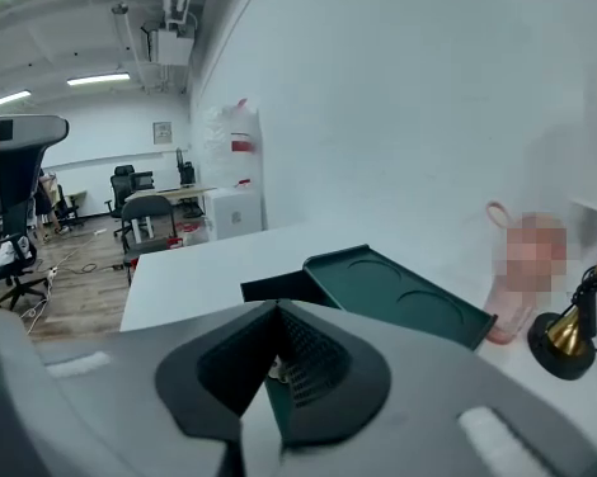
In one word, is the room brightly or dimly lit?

Brightly

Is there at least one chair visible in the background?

Yes, there is.

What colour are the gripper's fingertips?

Black

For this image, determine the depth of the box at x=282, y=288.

0.32m

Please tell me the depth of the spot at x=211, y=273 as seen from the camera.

0.43m

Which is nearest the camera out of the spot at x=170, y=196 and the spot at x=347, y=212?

The spot at x=347, y=212

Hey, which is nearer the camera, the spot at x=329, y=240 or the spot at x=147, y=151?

The spot at x=329, y=240

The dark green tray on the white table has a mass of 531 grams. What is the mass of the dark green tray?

The dark green tray has a mass of 531 grams.

